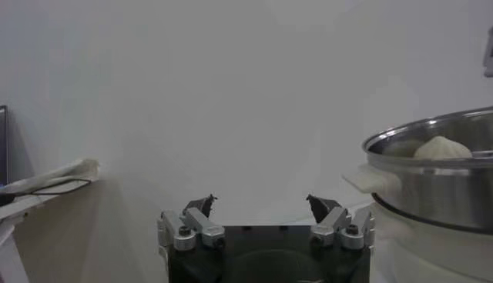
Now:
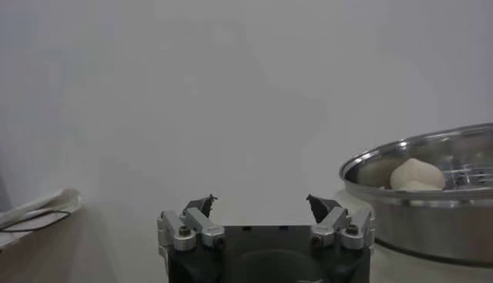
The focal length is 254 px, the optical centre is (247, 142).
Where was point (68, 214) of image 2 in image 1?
[88, 182]
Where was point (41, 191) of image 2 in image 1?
[63, 160]
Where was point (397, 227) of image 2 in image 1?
[425, 197]
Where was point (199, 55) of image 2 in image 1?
[220, 28]
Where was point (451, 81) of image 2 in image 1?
[483, 62]
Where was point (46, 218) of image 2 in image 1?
[69, 184]
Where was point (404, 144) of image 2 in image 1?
[432, 123]
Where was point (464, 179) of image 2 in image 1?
out of view
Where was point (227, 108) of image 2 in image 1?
[246, 83]
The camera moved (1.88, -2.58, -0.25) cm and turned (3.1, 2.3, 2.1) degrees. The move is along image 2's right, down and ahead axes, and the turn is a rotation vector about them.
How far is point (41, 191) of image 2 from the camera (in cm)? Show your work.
Match in image 1: (63, 160)
Lens distortion: small
With the camera's turn undone = (63, 160) rotated by (-3.1, -2.3, -2.1) degrees = (47, 182)
Shift in y = 182 - 191 = -9 px, too small to triangulate
Depth by eye ~ 68.1 cm
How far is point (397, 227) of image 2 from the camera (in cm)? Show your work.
Match in image 1: (425, 197)
Lens distortion: small
With the camera's turn undone = (425, 197) rotated by (-3.1, -2.3, -2.1) degrees = (414, 204)
Shift in y = 204 - 227 = -23 px
Pixels from centre = 204 - 142 = 62 px
Depth = (focal length * move down - pixels from centre * move ahead) / shift = (254 * (-2.58) - 62 * (-0.25)) / (-23) = (-655.32 - (-15.5)) / (-23) = -639.82 / (-23) = 27.8 cm
